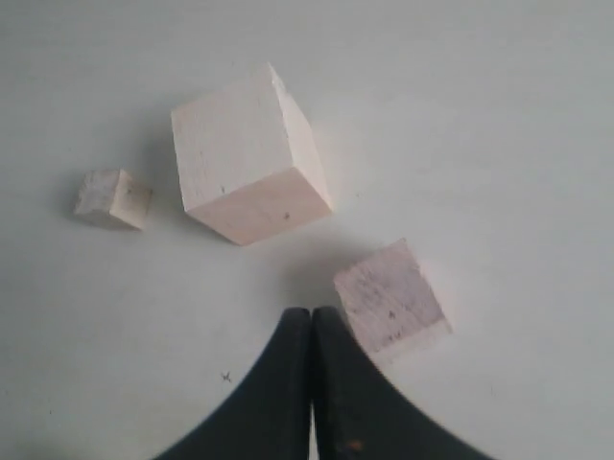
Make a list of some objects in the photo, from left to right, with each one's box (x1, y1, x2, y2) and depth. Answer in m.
wooden block: [74, 170, 152, 230]; 0.380 m
wooden block: [172, 64, 332, 245]; 0.288 m
wooden block: [334, 240, 452, 363]; 0.261 m

